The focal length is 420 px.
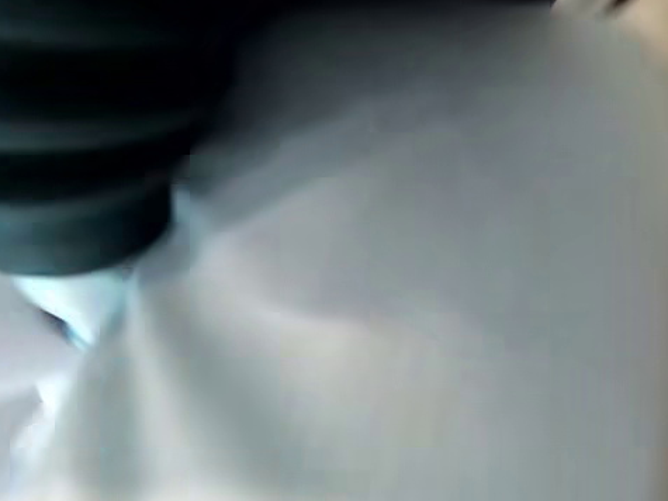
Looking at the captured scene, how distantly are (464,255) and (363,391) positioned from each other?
0.04 m

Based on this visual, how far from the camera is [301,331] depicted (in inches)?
3.96

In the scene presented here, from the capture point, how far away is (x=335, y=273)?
0.10 meters

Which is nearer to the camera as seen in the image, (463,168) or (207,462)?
(207,462)

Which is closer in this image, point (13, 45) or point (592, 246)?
point (13, 45)

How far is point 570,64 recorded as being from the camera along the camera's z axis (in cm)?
13.2

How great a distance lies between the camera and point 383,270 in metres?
0.10

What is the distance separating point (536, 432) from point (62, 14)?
134mm

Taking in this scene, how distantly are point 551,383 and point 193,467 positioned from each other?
83 millimetres

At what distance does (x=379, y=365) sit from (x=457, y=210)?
0.04 meters

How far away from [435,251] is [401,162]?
2.6cm

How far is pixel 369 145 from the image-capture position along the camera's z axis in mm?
114

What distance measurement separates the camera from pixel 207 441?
0.09m

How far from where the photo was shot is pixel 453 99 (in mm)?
121

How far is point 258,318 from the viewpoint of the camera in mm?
101

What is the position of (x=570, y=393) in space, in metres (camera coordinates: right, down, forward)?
(0.059, 0.036, 0.102)

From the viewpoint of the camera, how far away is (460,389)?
95mm

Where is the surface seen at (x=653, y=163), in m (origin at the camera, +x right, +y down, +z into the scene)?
(0.100, -0.027, 0.128)

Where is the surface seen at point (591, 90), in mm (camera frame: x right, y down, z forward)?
(81, -50, 130)
